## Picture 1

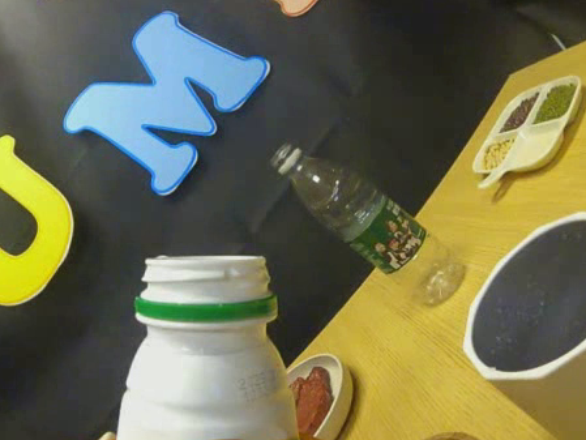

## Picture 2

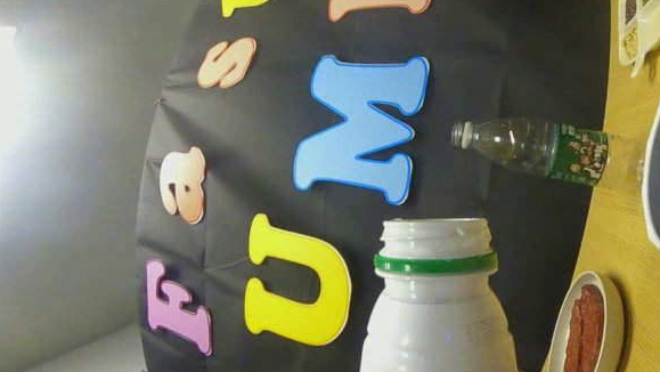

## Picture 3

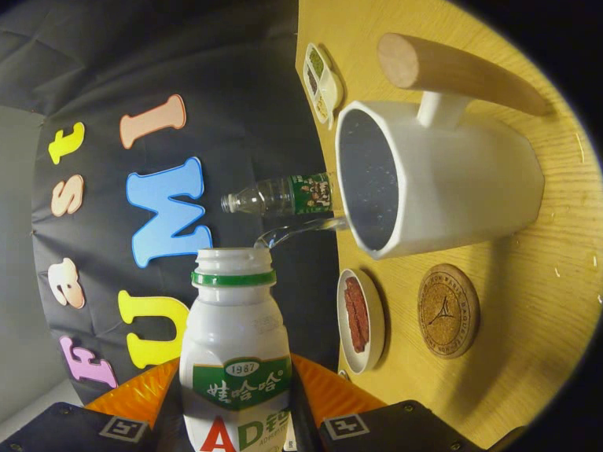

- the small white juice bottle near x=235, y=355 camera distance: 3 inches
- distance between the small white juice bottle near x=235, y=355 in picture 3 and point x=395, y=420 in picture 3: 3 inches
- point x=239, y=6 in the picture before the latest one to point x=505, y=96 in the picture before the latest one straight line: 35 inches
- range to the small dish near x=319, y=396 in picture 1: 15 inches
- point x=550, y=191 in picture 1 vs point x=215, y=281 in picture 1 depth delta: 11 inches
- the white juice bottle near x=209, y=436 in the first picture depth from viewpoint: 3 inches
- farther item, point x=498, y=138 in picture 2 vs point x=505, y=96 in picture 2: point x=505, y=96 in picture 2
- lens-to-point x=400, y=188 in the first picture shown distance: 33 inches
